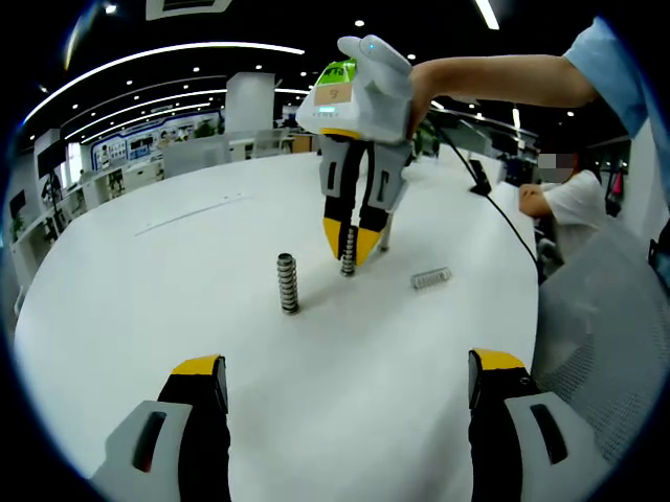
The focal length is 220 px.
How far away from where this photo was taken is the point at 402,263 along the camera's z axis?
0.28 meters

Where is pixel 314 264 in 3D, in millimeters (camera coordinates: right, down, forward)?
(-36, 12, 269)

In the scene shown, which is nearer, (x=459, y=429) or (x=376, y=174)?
(x=459, y=429)

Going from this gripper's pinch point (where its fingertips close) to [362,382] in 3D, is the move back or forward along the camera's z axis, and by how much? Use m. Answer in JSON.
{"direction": "forward", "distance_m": 0.030}

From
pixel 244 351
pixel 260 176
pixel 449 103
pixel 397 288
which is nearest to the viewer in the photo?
pixel 244 351

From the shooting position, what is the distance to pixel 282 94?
480.2 centimetres

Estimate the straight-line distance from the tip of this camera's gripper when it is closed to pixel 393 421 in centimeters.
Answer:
6.3

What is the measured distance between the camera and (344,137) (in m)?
0.15

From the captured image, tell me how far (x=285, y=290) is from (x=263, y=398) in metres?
0.09

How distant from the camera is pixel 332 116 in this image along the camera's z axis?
4.63 inches

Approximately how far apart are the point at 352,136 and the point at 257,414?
200 millimetres

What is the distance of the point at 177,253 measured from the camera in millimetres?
261

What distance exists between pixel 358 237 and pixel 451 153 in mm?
1422

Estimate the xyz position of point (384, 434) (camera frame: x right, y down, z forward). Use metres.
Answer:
(0.026, 0.118, 0.109)

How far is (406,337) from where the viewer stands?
184mm

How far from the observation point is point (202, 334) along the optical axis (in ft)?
0.53

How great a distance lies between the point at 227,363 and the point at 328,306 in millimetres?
108

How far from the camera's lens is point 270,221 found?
0.36m

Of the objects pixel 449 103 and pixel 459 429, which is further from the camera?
pixel 449 103

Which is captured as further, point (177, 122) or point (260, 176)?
point (177, 122)

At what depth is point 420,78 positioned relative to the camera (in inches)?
5.87

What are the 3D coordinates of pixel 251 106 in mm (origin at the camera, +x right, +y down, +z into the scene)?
(-2169, -3477, 4041)

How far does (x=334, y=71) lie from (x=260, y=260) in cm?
22.5

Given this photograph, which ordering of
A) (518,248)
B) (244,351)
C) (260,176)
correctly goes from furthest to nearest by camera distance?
(260,176) > (518,248) > (244,351)

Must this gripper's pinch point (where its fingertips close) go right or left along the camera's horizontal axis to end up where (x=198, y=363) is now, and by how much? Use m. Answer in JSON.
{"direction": "left", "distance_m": 0.072}

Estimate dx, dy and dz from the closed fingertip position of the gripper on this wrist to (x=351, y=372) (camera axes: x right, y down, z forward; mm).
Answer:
(2, 31, 37)

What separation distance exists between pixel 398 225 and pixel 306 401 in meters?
0.33
